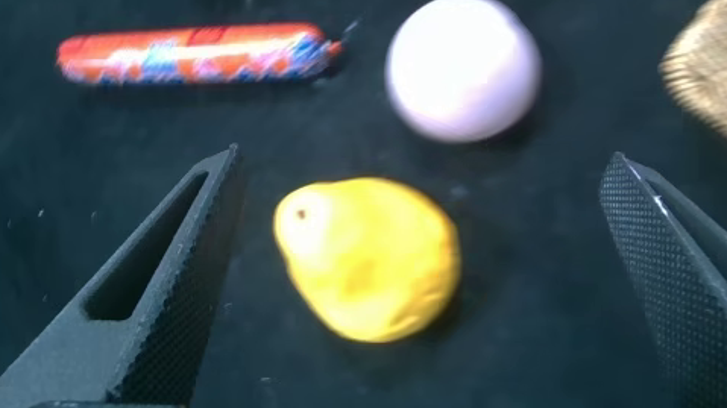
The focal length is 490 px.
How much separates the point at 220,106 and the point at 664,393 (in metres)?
0.26

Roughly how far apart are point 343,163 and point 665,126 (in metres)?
0.16

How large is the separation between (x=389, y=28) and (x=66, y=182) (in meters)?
0.21

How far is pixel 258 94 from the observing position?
0.28 metres

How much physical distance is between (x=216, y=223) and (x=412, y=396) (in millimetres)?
156

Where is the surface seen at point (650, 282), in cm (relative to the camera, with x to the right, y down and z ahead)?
(5.9, 1.6, 9.9)

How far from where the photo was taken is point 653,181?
0.10 metres

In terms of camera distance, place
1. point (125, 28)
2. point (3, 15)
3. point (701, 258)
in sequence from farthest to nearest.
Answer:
point (3, 15)
point (125, 28)
point (701, 258)

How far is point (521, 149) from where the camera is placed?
0.24 meters

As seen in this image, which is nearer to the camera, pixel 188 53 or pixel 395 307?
pixel 395 307

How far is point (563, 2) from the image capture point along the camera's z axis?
0.25m

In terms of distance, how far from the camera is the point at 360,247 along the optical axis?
0.17 meters

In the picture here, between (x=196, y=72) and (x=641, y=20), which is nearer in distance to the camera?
(x=641, y=20)

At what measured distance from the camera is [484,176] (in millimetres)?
241

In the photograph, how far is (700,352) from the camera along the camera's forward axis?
8.2 cm

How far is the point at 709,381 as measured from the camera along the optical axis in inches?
3.14

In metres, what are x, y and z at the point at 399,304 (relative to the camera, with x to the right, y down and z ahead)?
(0.014, 0.038, 0.188)
